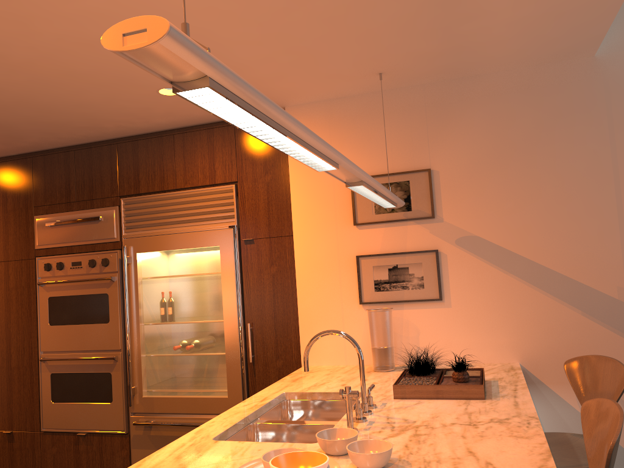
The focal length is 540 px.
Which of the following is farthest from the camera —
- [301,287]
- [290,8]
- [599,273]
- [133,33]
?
[301,287]

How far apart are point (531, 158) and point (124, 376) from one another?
10.0 ft

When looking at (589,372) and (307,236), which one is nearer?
(589,372)

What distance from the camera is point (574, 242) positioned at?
9.79ft

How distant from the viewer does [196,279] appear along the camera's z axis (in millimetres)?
3721

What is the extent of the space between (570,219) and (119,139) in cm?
310

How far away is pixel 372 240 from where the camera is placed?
10.9ft

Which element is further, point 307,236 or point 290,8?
point 307,236

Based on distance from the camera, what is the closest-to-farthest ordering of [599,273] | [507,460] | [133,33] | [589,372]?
[133,33], [507,460], [589,372], [599,273]

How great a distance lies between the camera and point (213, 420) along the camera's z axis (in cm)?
224

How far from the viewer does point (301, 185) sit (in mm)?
3481

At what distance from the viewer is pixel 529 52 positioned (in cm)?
289

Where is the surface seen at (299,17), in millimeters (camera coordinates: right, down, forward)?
(-54, -931, 2322)

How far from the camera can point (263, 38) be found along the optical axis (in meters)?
2.51

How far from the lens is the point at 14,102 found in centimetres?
312

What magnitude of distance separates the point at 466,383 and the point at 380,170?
1.45 m

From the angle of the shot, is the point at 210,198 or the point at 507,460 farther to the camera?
the point at 210,198

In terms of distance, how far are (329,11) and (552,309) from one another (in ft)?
6.52

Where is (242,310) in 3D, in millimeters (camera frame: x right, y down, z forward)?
(-466, 511, 3610)

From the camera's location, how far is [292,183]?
3.50 meters

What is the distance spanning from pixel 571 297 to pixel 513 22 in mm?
1492

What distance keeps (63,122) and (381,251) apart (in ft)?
7.36

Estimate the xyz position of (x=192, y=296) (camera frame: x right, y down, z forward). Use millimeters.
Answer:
(-825, 431, 3725)
